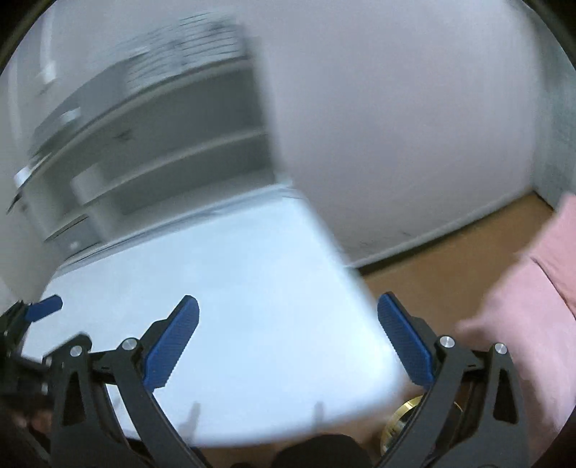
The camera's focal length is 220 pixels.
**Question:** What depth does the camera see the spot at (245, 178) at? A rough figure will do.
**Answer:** about 55 centimetres

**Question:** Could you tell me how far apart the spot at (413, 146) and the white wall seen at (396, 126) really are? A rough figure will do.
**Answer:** about 12 centimetres

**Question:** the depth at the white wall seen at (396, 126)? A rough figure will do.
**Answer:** about 63 centimetres

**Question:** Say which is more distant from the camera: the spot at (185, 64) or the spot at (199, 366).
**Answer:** the spot at (185, 64)

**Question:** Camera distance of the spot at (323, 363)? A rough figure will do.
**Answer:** about 17 centimetres

